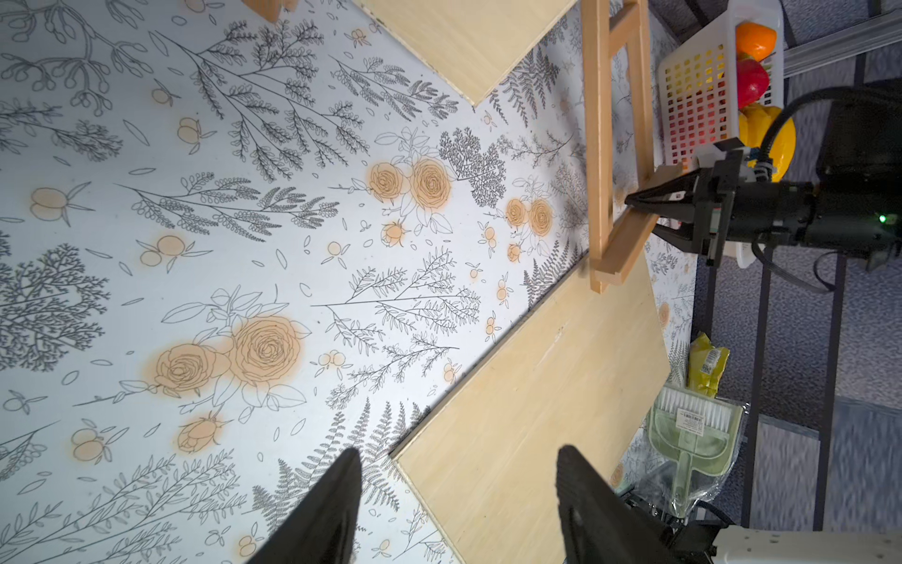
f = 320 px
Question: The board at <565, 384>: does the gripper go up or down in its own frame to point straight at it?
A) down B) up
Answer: A

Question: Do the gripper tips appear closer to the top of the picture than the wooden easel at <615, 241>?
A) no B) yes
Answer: A

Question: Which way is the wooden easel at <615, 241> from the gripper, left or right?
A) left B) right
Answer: B

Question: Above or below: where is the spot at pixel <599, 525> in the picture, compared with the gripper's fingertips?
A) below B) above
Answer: A

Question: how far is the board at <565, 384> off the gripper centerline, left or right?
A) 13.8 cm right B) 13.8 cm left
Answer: A

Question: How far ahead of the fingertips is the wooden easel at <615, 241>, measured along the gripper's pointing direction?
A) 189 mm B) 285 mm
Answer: B

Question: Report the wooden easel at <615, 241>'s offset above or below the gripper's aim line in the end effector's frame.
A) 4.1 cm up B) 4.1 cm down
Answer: B

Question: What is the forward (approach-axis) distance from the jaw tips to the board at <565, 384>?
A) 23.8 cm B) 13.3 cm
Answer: A

